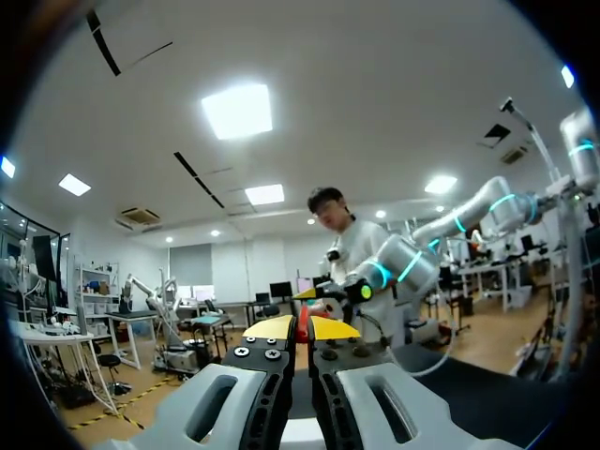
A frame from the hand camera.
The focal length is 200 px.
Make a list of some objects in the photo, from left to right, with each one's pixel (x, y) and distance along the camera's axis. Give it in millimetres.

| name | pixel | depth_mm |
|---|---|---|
| black computer monitor | [262, 298] | 4248 |
| black office chair | [271, 310] | 2917 |
| black computer monitor | [284, 289] | 4311 |

